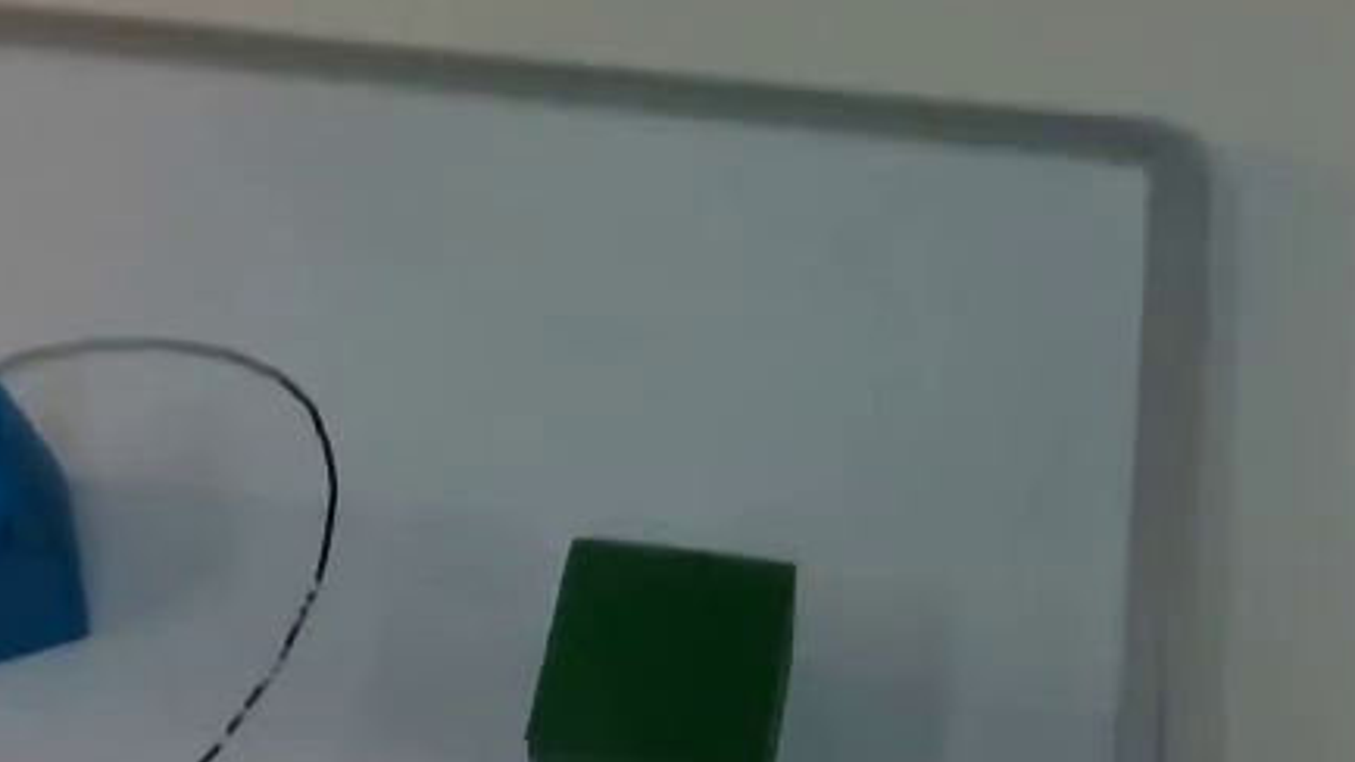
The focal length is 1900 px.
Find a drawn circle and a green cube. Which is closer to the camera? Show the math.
Drawn circle: pixel (310, 445), depth ≈ 47.1 cm
Green cube: pixel (663, 685), depth ≈ 38.1 cm
Compare the depths: 38.1 < 47.1
Closer to the camera: green cube
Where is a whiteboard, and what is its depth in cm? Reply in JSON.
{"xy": [732, 291], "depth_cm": 49.5}
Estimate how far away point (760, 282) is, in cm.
49.7
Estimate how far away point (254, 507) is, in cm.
46.2
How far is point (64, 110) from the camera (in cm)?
52.9
